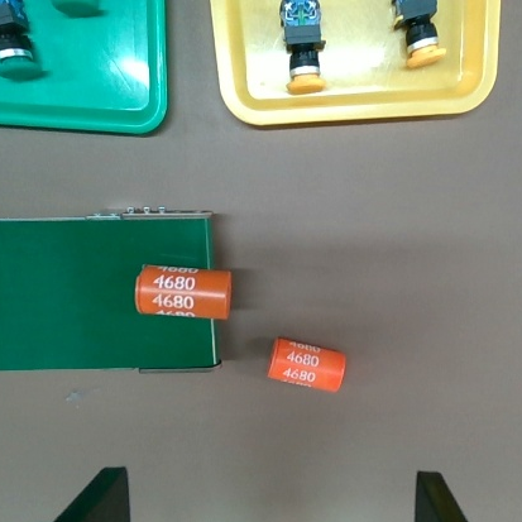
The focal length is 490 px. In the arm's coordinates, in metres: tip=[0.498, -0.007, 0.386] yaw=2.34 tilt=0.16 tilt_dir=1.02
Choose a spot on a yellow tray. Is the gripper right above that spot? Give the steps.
Yellow tray: pixel (357, 106)
Going straight down, the gripper lands at: (280, 263)
Offset right in the image ≈ 0.079 m
Offset up in the image ≈ 0.159 m
Image right, in the arm's axes = (cos(yaw), sin(yaw)) = (cos(2.34), sin(2.34)) = (-0.696, 0.718)
Image up, in the arm's axes = (-sin(yaw), cos(yaw)) = (-0.718, -0.696)
Move = offset right · image right + offset up · image up = 0.079 · (-0.696, 0.718) + 0.159 · (-0.718, -0.696) = (-0.169, -0.054) m
Goal = tip + move = (0.498, -0.007) + (-0.169, -0.054) = (0.329, -0.061) m
Length of the move = √((-0.169)² + (-0.054)²) = 0.177 m
Lined up (within 0.02 m)? 0.177 ≥ 0.02, so no
